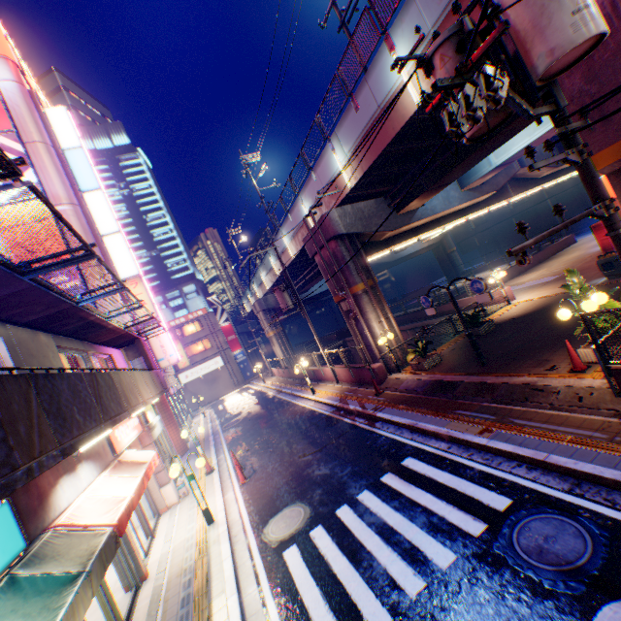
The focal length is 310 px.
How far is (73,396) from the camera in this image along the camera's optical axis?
5070 mm

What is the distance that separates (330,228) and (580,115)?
12125mm

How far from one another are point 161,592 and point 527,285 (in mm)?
25170

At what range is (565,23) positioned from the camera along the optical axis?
3.76m

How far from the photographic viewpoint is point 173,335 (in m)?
44.2

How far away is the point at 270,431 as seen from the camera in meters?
17.2

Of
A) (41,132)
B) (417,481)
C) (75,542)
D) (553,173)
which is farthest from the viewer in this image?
(553,173)

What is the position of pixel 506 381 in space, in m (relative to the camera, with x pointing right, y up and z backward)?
(5.97, -2.17, -9.44)

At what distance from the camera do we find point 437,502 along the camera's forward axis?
666 centimetres

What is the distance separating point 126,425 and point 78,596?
795 cm

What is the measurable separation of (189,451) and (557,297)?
75.6 feet

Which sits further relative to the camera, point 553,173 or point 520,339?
point 553,173

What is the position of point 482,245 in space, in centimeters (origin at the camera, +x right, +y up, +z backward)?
(3059, 1146, -5516)

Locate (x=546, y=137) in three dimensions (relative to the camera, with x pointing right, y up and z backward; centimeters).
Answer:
(1215, 891, -1597)

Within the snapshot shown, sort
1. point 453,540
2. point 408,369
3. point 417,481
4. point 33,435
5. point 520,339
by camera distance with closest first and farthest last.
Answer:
point 33,435 < point 453,540 < point 417,481 < point 520,339 < point 408,369

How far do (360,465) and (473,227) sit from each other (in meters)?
57.9

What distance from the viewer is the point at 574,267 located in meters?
20.7

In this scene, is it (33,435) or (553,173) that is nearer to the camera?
(33,435)

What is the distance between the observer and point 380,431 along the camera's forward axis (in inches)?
437

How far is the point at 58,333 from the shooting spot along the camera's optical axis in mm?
9320

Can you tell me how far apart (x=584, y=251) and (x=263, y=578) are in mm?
30578

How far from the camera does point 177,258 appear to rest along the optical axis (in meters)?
73.1

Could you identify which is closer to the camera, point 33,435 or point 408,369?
point 33,435
